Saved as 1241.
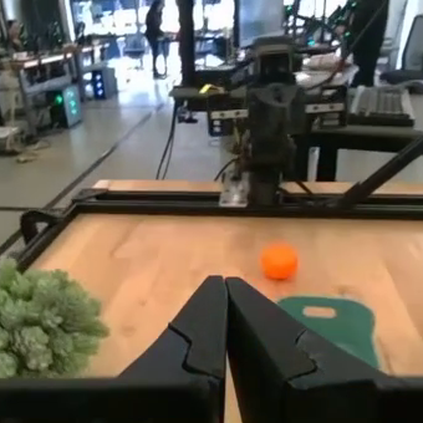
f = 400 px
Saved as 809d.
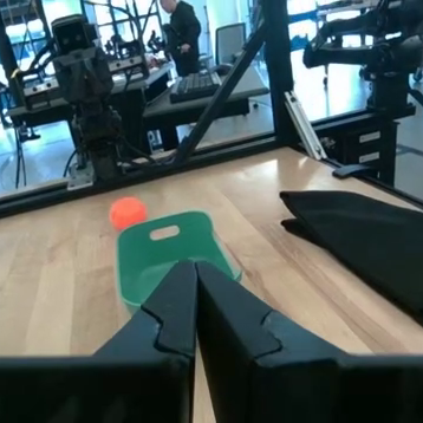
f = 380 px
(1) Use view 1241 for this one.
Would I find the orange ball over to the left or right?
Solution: right
